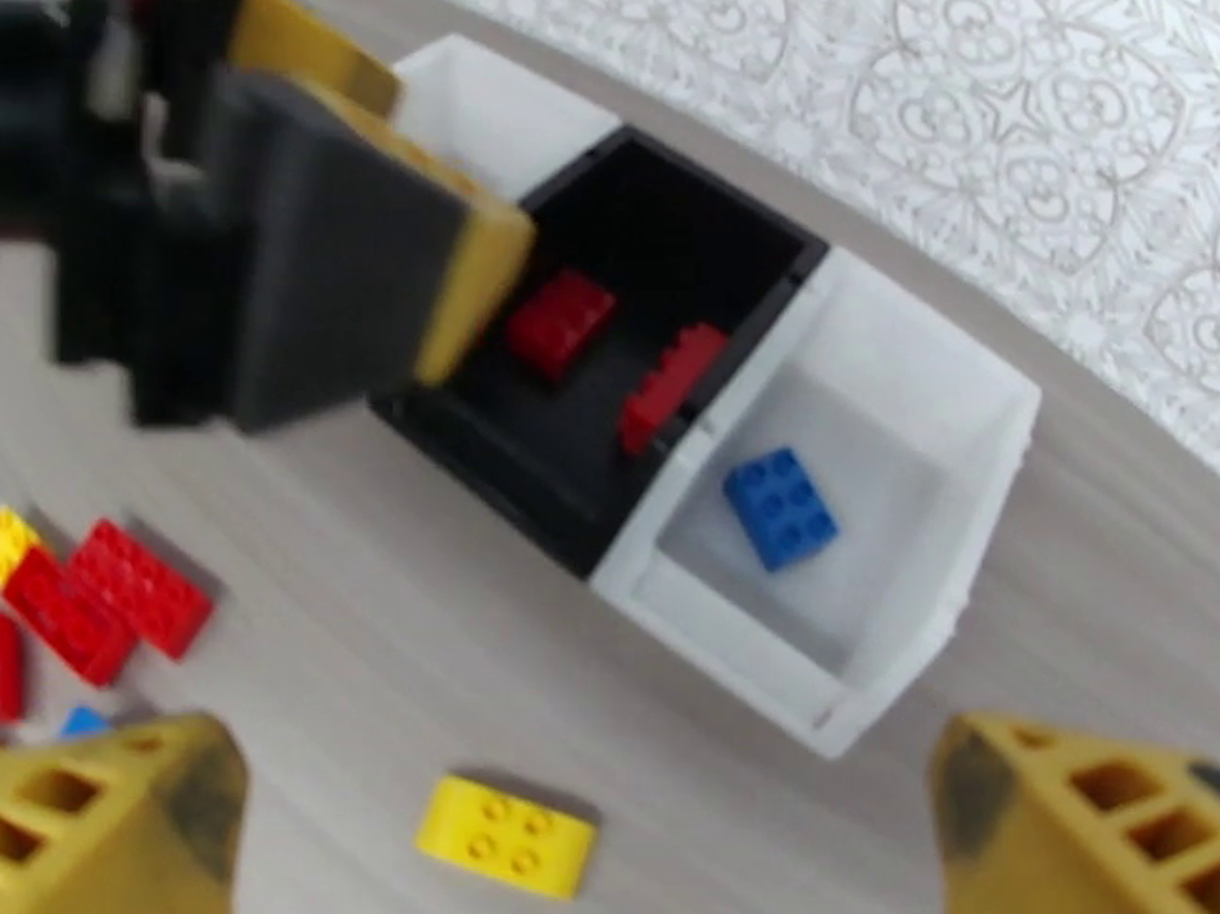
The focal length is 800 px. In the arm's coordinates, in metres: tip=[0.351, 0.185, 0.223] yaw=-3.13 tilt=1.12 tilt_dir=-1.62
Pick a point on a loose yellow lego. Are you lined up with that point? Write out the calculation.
Loose yellow lego: pixel (507, 837)
Spot straight below the gripper: (538, 843)
Gap right in the image ≈ -0.012 m
Gap up in the image ≈ 0.001 m
Image right, in the arm's axes = (cos(yaw), sin(yaw)) = (cos(-3.13), sin(-3.13)) = (-1.000, -0.012)
Image up, in the arm's axes = (-sin(yaw), cos(yaw)) = (0.012, -1.000)
Move = gap right * image right + gap up * image up = -0.012 * (-1.000, -0.012) + 0.001 * (0.012, -1.000) = (0.012, -0.001) m
Target = tip + move = (0.351, 0.185) + (0.012, -0.001) = (0.363, 0.184) m
Length of the move = sqrt(0.012^2 + (-0.001)^2) = 0.012 m
Lined up (within 0.02 m)? 0.012 < 0.02, so yes
